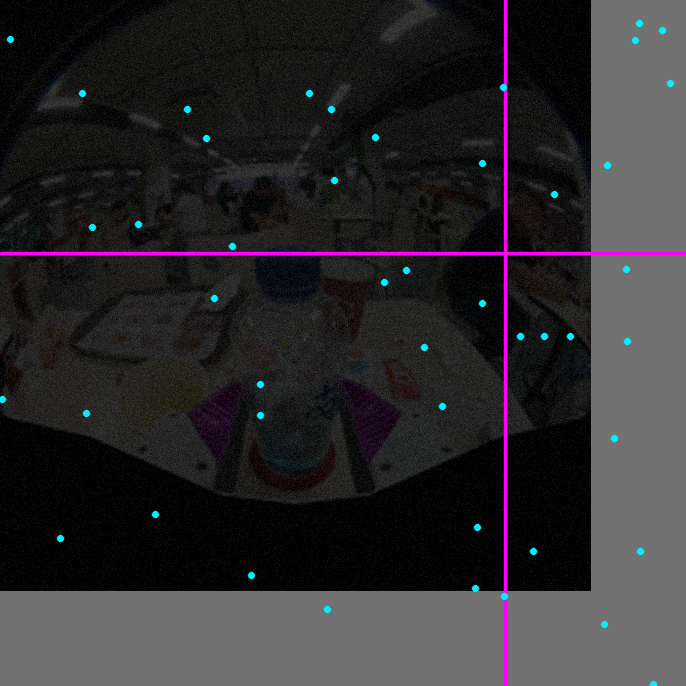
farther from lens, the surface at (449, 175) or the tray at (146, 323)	the surface at (449, 175)
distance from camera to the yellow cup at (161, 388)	0.19 m
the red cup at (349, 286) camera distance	0.32 m
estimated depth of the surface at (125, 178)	5.23 m
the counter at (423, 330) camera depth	0.40 m
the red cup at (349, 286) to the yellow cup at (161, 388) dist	0.27 m
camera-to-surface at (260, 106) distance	4.14 m
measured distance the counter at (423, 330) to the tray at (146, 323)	0.57 m
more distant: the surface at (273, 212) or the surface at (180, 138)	the surface at (180, 138)
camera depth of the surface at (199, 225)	2.41 m
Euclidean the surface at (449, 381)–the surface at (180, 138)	6.58 m
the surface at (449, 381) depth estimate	0.27 m
